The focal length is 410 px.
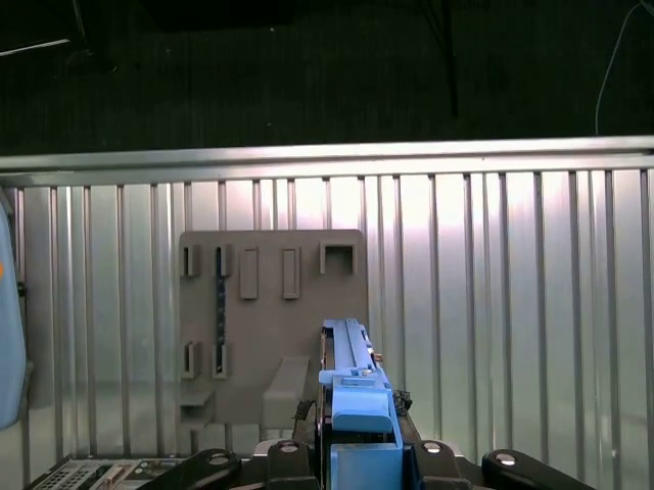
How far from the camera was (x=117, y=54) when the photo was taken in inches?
49.55

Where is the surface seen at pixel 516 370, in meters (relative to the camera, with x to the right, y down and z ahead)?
(0.213, 0.135, 0.451)

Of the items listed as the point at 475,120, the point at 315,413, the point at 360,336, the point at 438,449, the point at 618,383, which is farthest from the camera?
the point at 475,120

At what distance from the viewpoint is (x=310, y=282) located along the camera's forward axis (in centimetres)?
44.6

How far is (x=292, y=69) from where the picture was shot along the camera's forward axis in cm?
124.9

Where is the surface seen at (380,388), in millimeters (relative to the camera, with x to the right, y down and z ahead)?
(19, 48, 140)

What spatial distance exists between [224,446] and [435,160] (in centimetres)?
40.4

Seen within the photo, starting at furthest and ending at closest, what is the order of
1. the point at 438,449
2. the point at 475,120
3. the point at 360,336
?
the point at 475,120 > the point at 360,336 > the point at 438,449

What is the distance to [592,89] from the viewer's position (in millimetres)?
1250

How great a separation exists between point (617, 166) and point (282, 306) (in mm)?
406

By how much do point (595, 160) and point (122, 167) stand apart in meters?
0.538

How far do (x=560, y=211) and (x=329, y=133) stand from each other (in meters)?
0.895

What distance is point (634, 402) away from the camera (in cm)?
44.7

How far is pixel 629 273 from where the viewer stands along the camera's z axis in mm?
448

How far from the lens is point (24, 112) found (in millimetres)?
1266

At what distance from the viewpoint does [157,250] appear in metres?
0.459

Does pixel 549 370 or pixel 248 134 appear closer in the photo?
pixel 549 370

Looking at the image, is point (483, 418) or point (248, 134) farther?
point (248, 134)

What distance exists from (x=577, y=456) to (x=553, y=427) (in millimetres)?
43

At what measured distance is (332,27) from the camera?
124.9 centimetres

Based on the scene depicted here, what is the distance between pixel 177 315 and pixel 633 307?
513mm

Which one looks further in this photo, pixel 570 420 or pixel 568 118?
pixel 568 118

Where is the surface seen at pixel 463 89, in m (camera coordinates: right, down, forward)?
(0.423, -0.498, 1.247)
